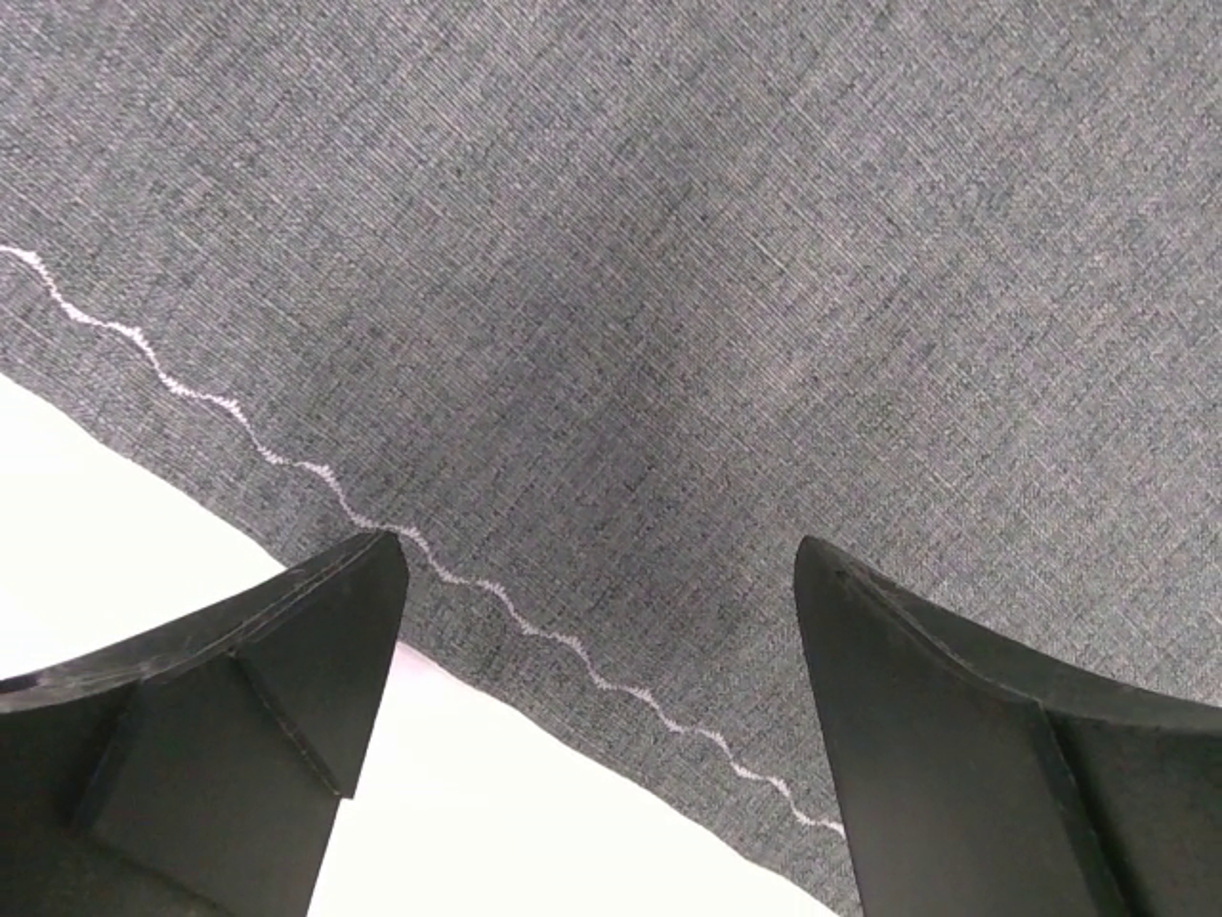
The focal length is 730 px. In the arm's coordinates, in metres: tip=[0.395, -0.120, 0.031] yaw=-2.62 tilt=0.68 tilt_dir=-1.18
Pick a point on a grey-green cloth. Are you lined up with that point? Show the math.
Grey-green cloth: at (625, 297)
Going straight down, the gripper lands at: (593, 521)
Gap right in the picture ≈ 0.007 m
Gap up in the picture ≈ 0.050 m
Picture right, in the arm's axes = (cos(yaw), sin(yaw)) = (cos(-2.62), sin(-2.62)) = (-0.867, -0.498)
Picture up, in the arm's axes = (-sin(yaw), cos(yaw)) = (0.498, -0.867)
Move = gap right · picture right + gap up · picture up = 0.007 · (-0.867, -0.498) + 0.050 · (0.498, -0.867) = (0.019, -0.047) m
Target = tip + move = (0.395, -0.120) + (0.019, -0.047) = (0.414, -0.167) m
Length of the move = √(0.019² + (-0.047)²) = 0.051 m
Lined up (within 0.02 m)? 0.051 ≥ 0.02, so no
